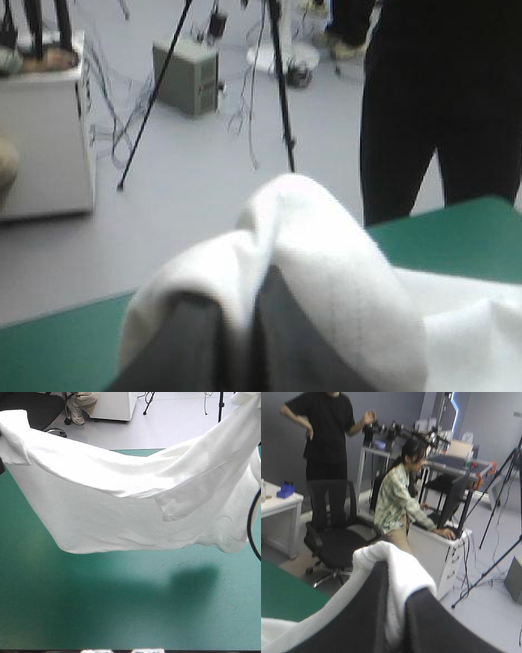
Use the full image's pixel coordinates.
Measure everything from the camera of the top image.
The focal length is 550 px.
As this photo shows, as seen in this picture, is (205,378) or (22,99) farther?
(22,99)

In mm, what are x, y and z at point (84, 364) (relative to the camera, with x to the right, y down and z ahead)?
(-234, 223, 738)

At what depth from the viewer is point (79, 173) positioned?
211.9 cm

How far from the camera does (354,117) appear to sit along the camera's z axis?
2.91m

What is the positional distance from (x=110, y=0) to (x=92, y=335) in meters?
4.05

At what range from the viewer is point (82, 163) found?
210.2 cm

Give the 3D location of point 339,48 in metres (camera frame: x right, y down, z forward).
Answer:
(0.515, -0.967, 3.562)

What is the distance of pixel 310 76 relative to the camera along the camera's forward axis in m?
3.18

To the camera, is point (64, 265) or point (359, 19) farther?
point (359, 19)

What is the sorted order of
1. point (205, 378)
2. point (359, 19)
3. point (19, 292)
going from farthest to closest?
point (359, 19) > point (19, 292) > point (205, 378)

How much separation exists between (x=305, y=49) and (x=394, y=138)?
221.6cm

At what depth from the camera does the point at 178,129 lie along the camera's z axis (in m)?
2.78

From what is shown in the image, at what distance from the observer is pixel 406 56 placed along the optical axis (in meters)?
1.21

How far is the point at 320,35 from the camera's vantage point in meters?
3.75

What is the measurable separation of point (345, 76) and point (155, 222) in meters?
1.67

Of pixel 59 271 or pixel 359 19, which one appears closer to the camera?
pixel 59 271

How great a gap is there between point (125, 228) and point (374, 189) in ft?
3.60

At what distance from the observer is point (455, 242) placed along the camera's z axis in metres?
0.96

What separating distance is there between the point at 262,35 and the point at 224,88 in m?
0.71

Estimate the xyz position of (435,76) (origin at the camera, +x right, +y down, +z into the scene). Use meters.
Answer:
(0.377, -0.262, 1.201)

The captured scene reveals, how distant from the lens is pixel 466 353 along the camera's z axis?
21.5 centimetres

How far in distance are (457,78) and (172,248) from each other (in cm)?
126.5

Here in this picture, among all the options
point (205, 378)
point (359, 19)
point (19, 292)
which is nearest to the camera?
point (205, 378)
